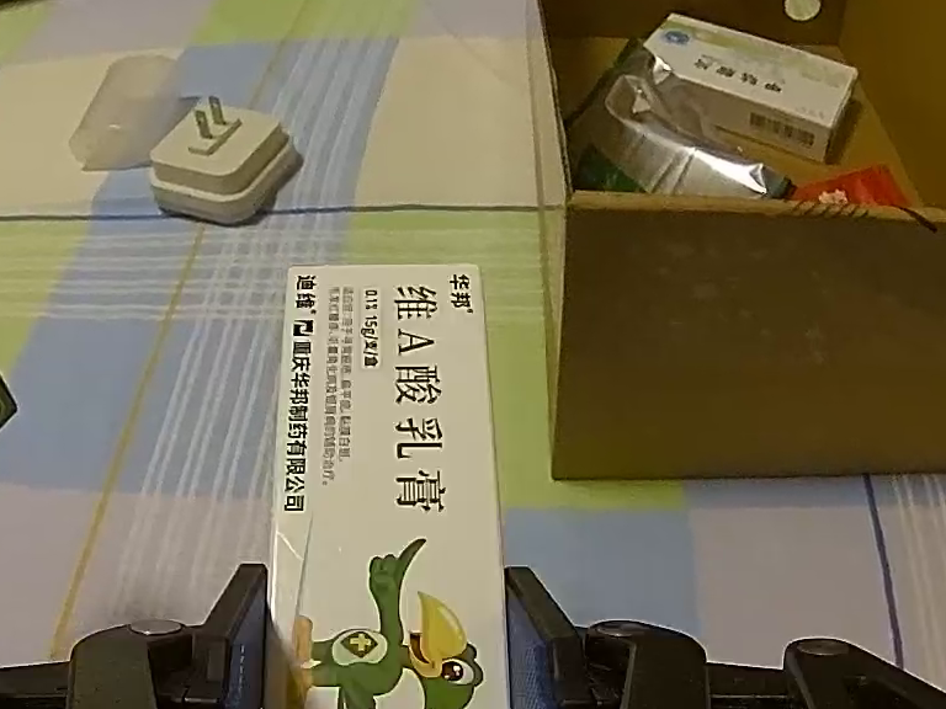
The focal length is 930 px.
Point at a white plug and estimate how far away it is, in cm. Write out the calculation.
Pixel: (219, 163)
Endpoints: (174, 212), (270, 117)
Apparent span = √((270 − 174)² + (212 − 117)²) = 135 px
Real span ≈ 7.0 cm
Distance = focal length × real span ÷ apparent span = 930 × 7.0 ÷ 135 = 48.2 cm
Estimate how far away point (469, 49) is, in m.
0.551
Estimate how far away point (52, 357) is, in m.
0.408
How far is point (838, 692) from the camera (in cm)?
7.7
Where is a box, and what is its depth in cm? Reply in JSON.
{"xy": [712, 335], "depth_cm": 27.4}
